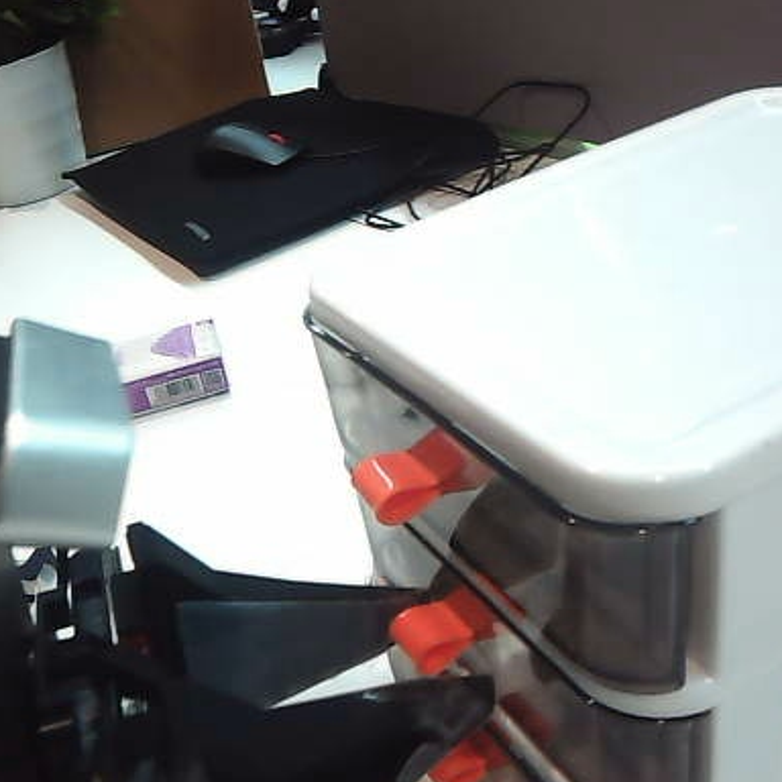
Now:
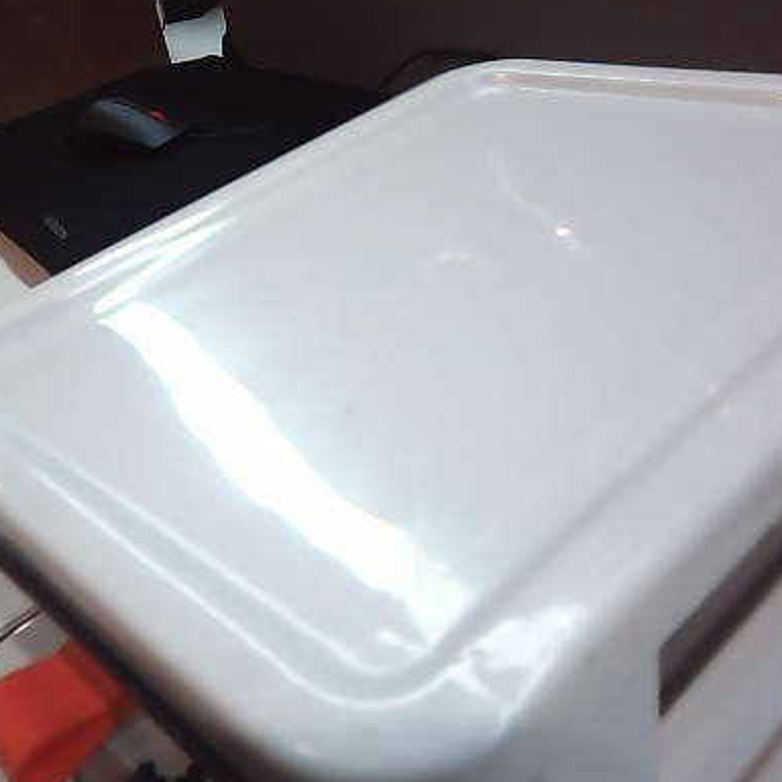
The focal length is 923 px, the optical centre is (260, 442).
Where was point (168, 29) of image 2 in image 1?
[266, 65]
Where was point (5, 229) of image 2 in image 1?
[145, 233]
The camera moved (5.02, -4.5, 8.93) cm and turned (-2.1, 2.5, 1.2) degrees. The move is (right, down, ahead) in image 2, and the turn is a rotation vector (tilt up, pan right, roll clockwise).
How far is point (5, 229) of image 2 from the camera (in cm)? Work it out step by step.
Same point in image 1: (145, 233)
Lens distortion: small
With the camera's turn undone = (145, 233) rotated by (2.1, -2.5, -1.2) degrees = (98, 199)
Disparity in x = 98 - 5 = 93 px
Pixels from centre = 98 - 260 = -162 px
Depth = (focal length * move right - pixels from centre * move ahead) / disparity = (923 * 5.02 - (-162) * 8.93) / 93 = (4633.46 - (-1446.66)) / 93 = 6080.12 / 93 = 65.4 cm
